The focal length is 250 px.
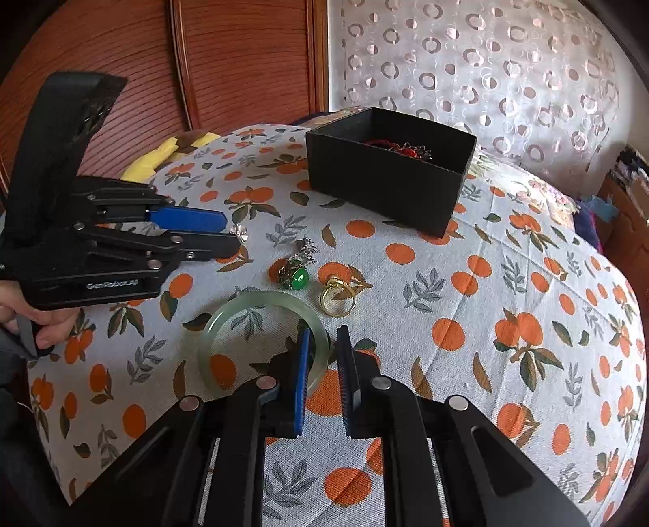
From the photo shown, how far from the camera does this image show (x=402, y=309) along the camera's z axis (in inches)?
5.56

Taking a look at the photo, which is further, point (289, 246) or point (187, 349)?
point (289, 246)

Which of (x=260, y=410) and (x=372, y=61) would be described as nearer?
(x=260, y=410)

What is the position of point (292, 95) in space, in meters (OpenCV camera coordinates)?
(-0.152, -0.875, 0.995)

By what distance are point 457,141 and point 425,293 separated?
0.181m

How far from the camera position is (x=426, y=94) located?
145.6cm

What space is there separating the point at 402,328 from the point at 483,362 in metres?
0.055

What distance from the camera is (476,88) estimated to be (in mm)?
1180

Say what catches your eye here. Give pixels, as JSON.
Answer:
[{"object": "pale green jade bangle", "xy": [243, 302]}]

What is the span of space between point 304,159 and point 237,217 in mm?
118

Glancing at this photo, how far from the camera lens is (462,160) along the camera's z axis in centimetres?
21.3

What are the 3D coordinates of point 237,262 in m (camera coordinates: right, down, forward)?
(-0.060, -0.008, 0.169)

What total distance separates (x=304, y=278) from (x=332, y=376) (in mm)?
60

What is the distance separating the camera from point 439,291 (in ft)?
0.484

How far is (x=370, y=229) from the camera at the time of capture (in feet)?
0.610

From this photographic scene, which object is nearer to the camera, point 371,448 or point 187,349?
point 371,448

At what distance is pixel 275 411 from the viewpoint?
67 millimetres

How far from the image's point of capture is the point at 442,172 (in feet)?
0.453
